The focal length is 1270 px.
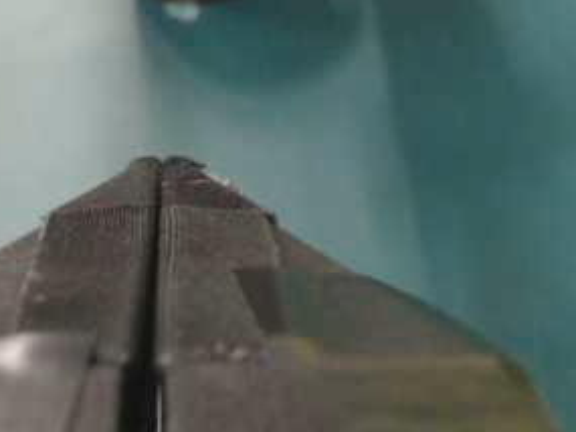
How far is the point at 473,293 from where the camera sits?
404 mm

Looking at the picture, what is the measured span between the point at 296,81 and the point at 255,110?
0.063 feet

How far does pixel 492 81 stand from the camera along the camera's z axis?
456mm

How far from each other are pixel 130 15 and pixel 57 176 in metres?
0.08

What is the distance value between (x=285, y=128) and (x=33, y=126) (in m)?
0.09

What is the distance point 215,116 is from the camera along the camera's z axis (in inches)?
17.84

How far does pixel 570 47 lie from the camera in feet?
1.52

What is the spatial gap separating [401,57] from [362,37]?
18 millimetres

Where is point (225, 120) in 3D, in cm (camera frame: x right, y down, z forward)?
(-2.2, -3.4, 45.2)

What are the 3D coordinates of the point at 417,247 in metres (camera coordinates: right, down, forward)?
(0.042, 0.010, 0.415)

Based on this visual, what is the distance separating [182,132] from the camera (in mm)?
450

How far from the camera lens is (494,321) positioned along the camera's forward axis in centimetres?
39.8

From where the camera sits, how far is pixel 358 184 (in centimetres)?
43.2

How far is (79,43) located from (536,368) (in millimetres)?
211

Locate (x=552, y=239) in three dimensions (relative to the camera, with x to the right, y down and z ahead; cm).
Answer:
(8.5, 0.8, 41.4)

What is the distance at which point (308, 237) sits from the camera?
1.382 feet

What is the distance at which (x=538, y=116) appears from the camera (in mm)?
445
